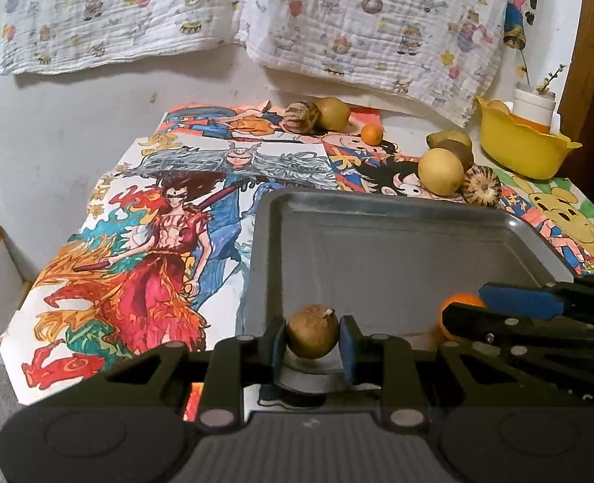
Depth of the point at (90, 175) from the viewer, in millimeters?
The depth is 570 millimeters.
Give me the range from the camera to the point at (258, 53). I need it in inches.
Estimated at 16.4 inches.
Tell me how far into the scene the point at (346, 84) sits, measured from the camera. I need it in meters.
It's about 0.494 meters away.
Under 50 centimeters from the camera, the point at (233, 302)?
yes
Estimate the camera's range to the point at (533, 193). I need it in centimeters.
Depth: 42.7 centimeters.
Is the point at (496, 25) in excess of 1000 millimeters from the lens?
no
